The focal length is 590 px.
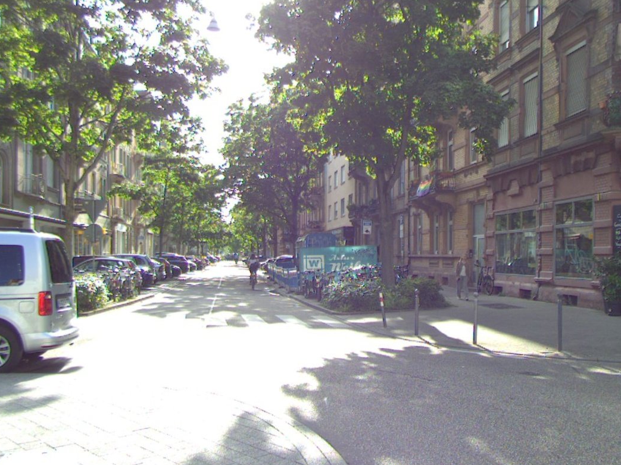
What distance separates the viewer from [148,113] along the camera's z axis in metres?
18.1

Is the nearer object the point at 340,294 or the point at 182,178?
the point at 340,294

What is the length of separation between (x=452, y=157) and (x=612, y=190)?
11.7 m

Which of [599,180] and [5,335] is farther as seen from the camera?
[599,180]

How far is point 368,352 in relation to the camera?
895 cm

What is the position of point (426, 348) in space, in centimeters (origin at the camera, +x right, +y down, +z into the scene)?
(193, 187, 970)

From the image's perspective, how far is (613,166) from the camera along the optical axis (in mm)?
15303

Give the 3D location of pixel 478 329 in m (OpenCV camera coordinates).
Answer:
(3.52, 1.93, 12.07)

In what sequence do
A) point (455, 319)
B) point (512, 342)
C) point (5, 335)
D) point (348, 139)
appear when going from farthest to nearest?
1. point (348, 139)
2. point (455, 319)
3. point (512, 342)
4. point (5, 335)

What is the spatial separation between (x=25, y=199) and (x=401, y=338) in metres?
24.1

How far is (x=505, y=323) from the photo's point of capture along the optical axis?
501 inches

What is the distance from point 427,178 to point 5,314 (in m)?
24.6

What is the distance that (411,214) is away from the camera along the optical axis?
32.6 m

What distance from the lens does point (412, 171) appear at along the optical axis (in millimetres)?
32594

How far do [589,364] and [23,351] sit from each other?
25.3 ft

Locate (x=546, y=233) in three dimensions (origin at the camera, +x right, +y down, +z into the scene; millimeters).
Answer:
(7404, 45, 18260)

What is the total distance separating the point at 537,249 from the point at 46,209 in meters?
25.9

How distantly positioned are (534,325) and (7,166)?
78.8 feet

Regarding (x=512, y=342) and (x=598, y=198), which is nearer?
(x=512, y=342)

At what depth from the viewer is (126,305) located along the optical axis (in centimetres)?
1755

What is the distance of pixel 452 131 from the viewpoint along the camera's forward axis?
2673 cm

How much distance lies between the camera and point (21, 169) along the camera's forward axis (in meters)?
29.1

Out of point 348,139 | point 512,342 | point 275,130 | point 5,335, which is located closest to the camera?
point 5,335
